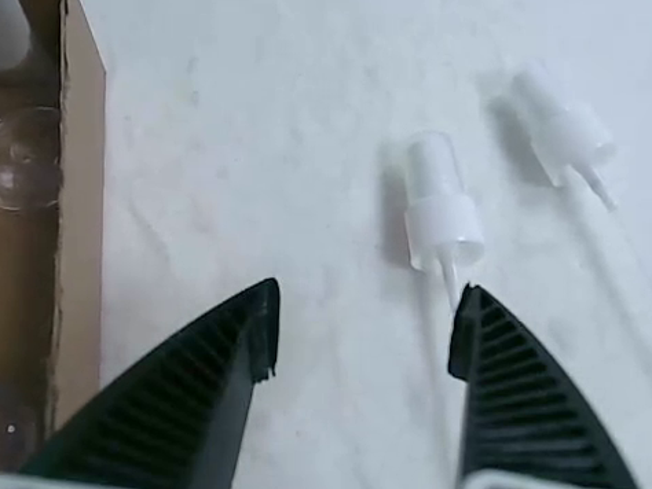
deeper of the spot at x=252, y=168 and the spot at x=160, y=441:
The spot at x=252, y=168.
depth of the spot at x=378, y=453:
173 mm.
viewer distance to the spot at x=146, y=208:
201 mm.
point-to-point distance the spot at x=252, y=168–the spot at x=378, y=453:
100 mm.
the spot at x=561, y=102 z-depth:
206 mm.
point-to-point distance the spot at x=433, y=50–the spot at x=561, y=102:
54 mm.
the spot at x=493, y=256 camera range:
201 mm.
